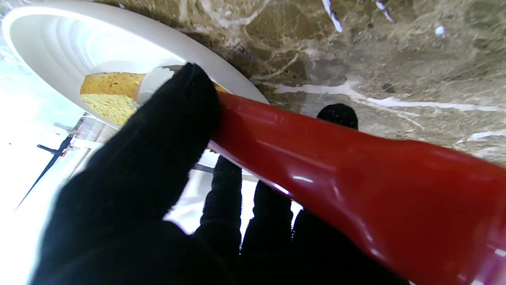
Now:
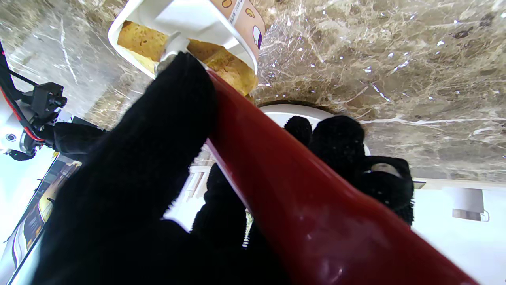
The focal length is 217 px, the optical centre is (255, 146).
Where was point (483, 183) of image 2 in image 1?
hidden
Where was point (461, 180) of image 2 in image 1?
hidden
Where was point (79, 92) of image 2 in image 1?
out of view
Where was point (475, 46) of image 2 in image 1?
out of view
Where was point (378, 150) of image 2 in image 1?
hidden
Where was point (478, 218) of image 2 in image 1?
hidden
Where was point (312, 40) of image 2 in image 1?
out of view
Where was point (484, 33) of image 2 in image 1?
out of view
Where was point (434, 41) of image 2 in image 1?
out of view
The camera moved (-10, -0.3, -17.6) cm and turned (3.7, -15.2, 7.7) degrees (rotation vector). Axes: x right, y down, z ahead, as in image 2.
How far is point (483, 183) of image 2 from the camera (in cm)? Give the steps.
Same point in image 1: hidden, so can't triangulate
Depth ≈ 42.2 cm
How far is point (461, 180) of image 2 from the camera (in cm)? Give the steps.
Same point in image 1: hidden, so can't triangulate
Depth ≈ 43.1 cm
